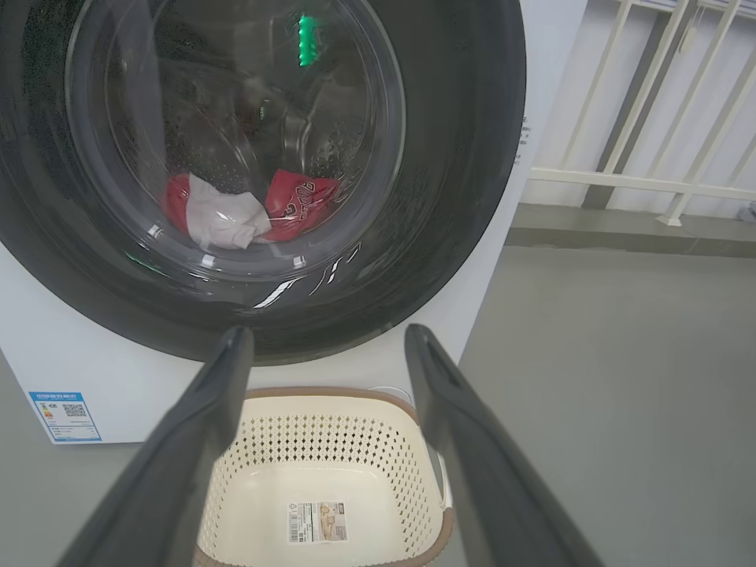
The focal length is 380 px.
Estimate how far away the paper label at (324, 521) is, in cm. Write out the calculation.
Physical size ≈ 8.1 cm
Edges: (288, 523), (345, 521)
Apparent size = √((345 - 288)² + (523 - 521)²) = 57 px
Depth = focal length · physical size / apparent size = 380 · 8.1 / 57 = 54.0 cm
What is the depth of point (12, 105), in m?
0.307
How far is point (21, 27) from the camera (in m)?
0.274
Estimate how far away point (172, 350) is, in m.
0.438
